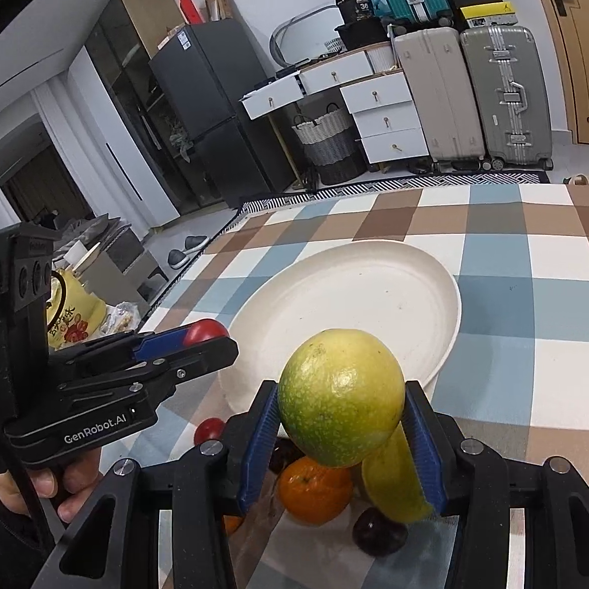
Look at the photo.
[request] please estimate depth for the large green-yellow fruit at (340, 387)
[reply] 3.9 inches
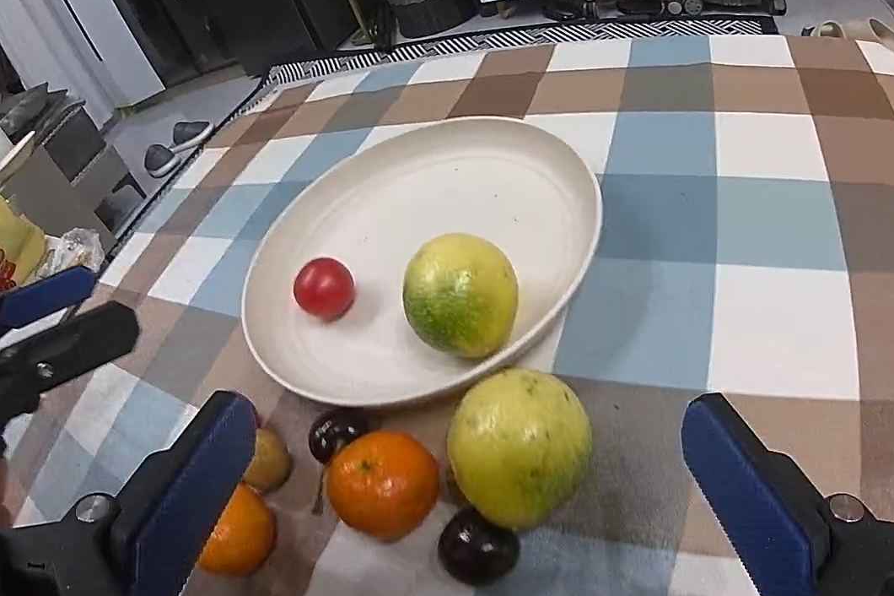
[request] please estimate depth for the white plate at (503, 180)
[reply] 13.5 inches
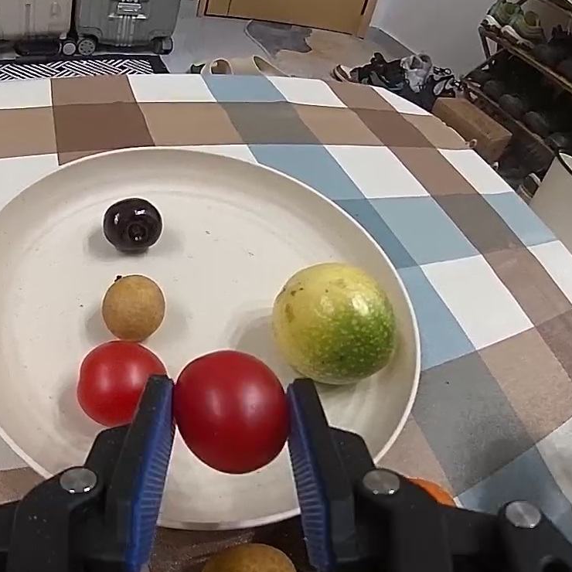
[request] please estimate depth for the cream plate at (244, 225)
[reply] 11.7 inches
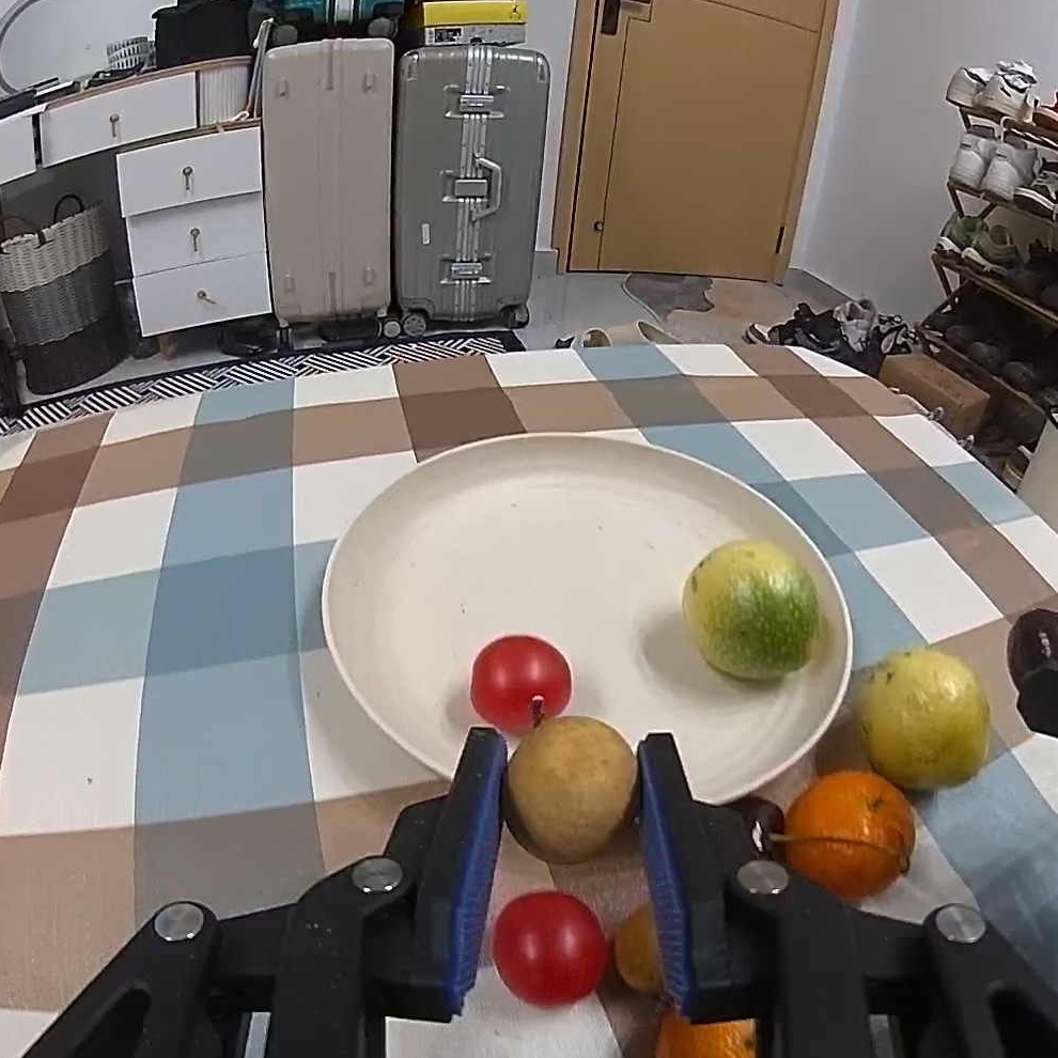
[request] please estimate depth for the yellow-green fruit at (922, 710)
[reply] 8.7 inches
